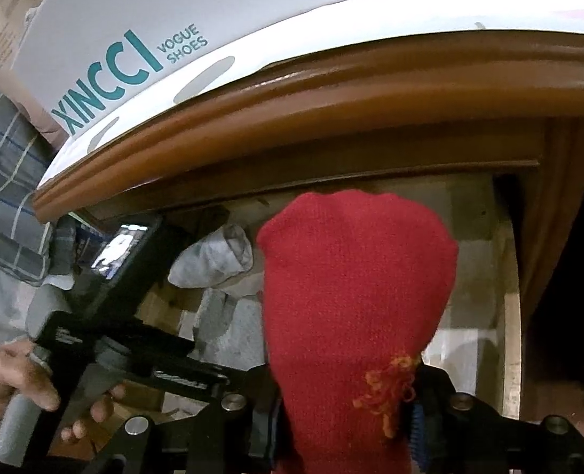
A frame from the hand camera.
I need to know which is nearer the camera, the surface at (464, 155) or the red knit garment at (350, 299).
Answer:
I'd say the red knit garment at (350, 299).
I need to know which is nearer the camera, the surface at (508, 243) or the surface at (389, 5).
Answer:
I'd say the surface at (389, 5).
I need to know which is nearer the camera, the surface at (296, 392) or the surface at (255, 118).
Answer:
I'd say the surface at (296, 392).
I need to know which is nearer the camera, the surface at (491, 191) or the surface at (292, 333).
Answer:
I'd say the surface at (292, 333).
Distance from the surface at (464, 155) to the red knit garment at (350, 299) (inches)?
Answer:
Somewhere around 4 inches.
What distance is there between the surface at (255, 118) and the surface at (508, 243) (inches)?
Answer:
Roughly 7 inches in a straight line.
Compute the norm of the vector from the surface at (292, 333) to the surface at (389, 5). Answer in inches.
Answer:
About 5 inches.
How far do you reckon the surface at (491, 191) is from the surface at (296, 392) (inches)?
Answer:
8 inches
